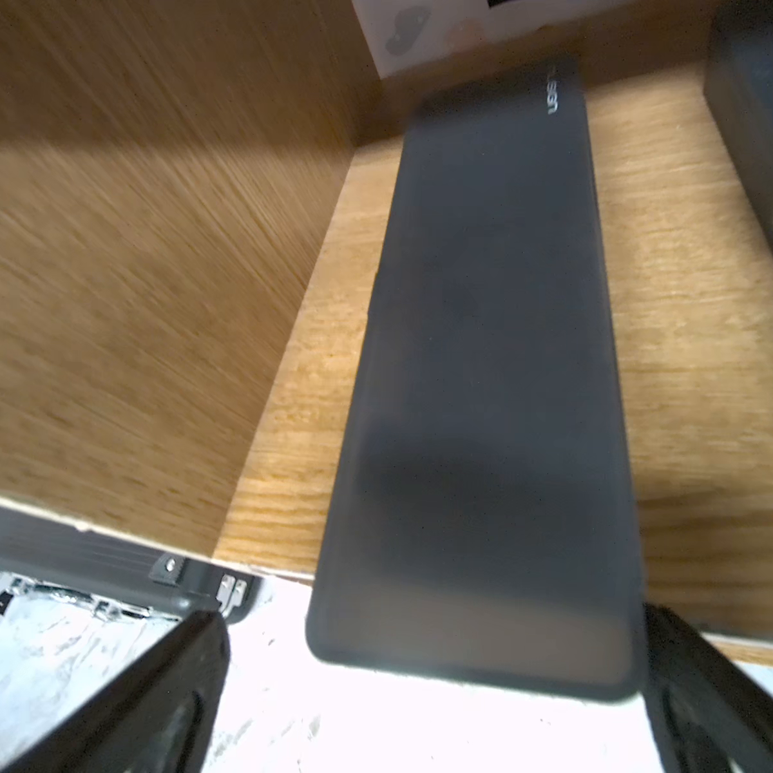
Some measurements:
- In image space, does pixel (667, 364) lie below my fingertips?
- No.
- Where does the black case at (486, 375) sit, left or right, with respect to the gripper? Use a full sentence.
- Relative to the end effector, the black case at (486, 375) falls on the right.
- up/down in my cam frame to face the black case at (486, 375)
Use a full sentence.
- From the wrist cam's viewpoint, getting the tool on the black case at (486, 375) means going up.
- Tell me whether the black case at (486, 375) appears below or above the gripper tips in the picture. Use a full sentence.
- In the picture, the black case at (486, 375) is above the gripper tips.
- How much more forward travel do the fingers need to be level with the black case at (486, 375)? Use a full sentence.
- Ignoring sideways offset, the black case at (486, 375) is ahead of the fingertips along the approach axis by 4.5 centimetres.
